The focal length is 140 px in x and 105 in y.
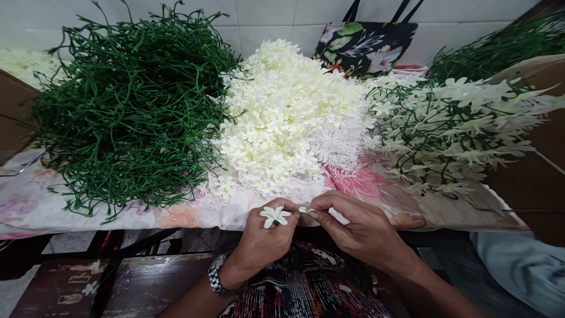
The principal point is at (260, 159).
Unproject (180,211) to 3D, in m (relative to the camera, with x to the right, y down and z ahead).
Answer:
(-0.132, 0.114, 0.230)

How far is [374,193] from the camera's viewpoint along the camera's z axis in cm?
24.0

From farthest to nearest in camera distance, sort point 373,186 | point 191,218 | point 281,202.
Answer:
point 373,186 → point 191,218 → point 281,202

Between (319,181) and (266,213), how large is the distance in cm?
14.0

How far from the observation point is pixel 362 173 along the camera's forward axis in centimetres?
26.1

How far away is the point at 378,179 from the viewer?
0.254 m

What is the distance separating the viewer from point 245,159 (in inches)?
9.22

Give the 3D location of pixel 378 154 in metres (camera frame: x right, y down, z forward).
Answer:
(0.240, -0.015, 0.284)

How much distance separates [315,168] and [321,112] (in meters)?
0.135

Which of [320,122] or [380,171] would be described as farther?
[380,171]

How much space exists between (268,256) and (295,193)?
122 millimetres

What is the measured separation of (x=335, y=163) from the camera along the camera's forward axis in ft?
0.845

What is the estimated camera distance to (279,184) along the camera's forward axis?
0.775ft

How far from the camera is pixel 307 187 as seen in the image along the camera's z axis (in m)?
0.249

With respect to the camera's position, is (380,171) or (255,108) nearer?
(255,108)

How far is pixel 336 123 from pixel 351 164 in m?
0.105

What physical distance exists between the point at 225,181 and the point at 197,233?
3.170 feet

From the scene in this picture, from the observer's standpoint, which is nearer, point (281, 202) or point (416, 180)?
point (281, 202)

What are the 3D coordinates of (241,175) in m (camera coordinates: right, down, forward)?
(-0.032, 0.035, 0.238)

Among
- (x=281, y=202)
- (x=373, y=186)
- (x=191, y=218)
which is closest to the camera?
(x=281, y=202)

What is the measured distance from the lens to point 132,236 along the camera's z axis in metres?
0.956

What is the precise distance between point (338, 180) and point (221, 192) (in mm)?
208

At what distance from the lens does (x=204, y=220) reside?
0.727ft
